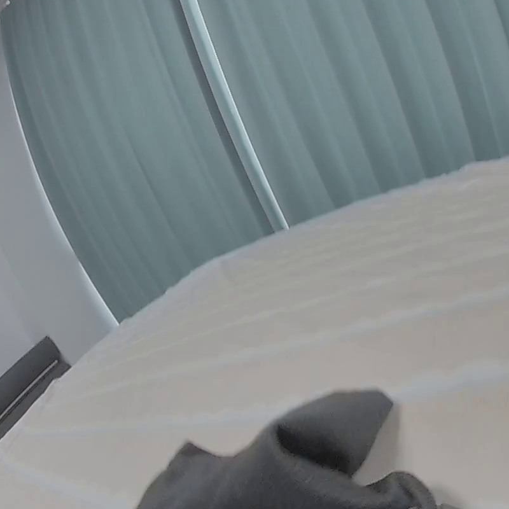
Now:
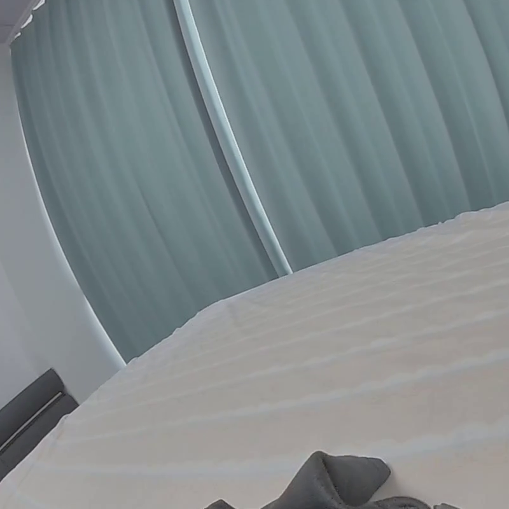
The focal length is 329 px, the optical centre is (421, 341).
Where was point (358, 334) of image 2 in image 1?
[353, 277]
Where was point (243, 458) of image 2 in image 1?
[219, 408]
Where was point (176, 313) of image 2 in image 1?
[174, 278]
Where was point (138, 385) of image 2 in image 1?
[126, 344]
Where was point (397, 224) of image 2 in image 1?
[399, 179]
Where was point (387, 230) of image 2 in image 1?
[388, 184]
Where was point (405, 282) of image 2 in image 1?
[407, 228]
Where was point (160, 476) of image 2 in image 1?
[135, 432]
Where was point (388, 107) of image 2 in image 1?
[391, 59]
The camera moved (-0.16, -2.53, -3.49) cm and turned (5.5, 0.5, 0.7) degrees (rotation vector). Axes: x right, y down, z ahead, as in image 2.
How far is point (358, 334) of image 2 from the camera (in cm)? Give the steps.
Same point in image 1: (353, 277)
Lens distortion: small
With the camera's turn undone = (353, 277) rotated by (-5.5, -0.5, -0.7) degrees = (350, 310)
Parallax in y = 310 - 334 = -24 px
Pixels from centre = 310 - 341 = -31 px
Depth = (focal length × move down - pixels from centre × move ahead) / parallax = (329 × (-2.53) - (-31) × (-3.49)) / (-24) = (-832.37 - 108.19) / (-24) = -940.56 / (-24) = 39.2 cm
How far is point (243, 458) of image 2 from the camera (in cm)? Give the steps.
Same point in image 1: (219, 408)
Lens distortion: too large to triangulate
Depth ≈ 24.2 cm
